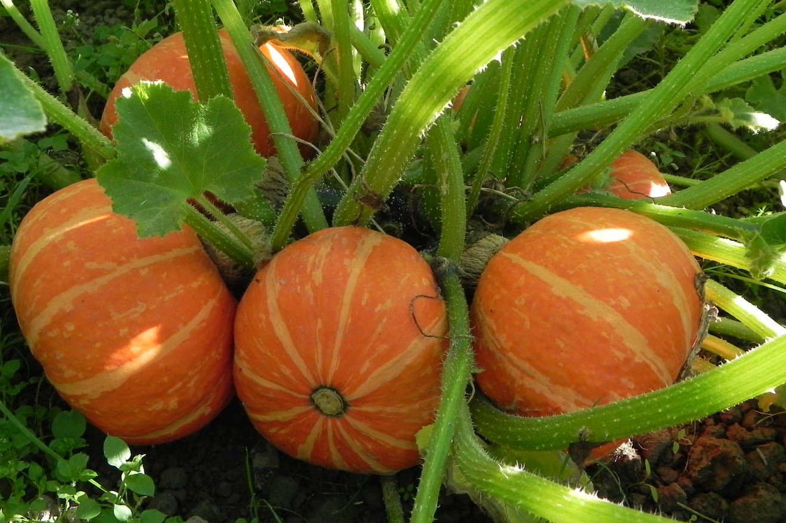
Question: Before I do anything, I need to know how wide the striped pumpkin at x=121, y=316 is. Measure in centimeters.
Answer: It's about 18.8 centimeters across.

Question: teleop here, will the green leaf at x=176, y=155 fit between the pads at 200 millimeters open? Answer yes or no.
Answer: Yes.

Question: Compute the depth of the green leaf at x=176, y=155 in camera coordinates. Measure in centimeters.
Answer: That's 90.4 centimeters.

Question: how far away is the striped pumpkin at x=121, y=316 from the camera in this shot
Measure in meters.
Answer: Maybe 0.977 meters.

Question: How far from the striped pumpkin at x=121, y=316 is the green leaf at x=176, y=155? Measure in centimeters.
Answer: ~13.4 centimeters

